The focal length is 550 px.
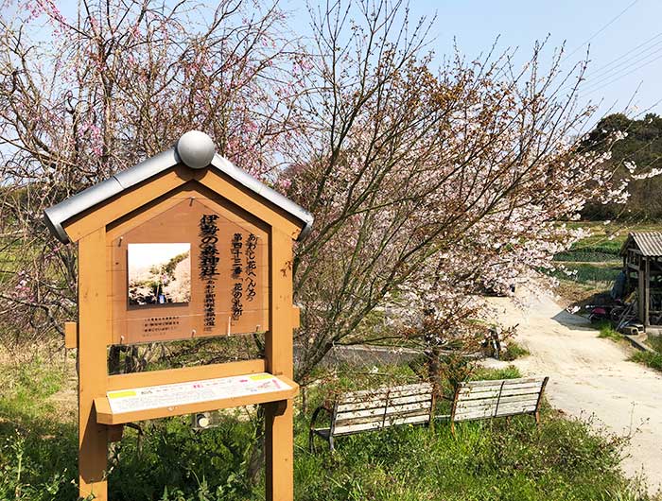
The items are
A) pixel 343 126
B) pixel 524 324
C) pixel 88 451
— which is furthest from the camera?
pixel 524 324

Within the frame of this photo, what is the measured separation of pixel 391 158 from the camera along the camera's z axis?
4.23 meters

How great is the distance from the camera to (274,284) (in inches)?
137

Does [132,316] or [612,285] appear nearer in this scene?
[132,316]

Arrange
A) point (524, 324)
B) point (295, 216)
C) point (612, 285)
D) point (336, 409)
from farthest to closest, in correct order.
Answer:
1. point (612, 285)
2. point (524, 324)
3. point (336, 409)
4. point (295, 216)

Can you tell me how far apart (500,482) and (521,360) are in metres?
7.40

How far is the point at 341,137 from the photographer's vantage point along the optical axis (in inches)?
159

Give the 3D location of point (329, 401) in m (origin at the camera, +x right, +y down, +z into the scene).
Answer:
(-0.01, 1.40, 5.05)

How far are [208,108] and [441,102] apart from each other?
5.91 ft

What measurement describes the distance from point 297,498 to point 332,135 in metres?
2.80

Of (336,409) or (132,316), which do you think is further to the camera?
(336,409)

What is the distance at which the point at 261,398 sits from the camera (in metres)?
3.15

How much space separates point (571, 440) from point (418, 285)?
2578 millimetres

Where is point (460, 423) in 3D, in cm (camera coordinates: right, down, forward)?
(150, 201, 633)

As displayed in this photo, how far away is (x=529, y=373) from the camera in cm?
1062

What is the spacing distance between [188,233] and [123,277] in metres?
0.44

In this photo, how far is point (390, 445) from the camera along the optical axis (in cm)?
562

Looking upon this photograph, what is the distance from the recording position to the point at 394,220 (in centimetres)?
447

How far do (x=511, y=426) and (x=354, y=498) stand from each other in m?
3.47

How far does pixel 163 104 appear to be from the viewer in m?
4.48

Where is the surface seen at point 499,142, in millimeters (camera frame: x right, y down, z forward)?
(1634, -1048, 5289)

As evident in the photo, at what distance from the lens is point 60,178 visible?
427cm

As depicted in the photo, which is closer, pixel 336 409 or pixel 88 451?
pixel 88 451
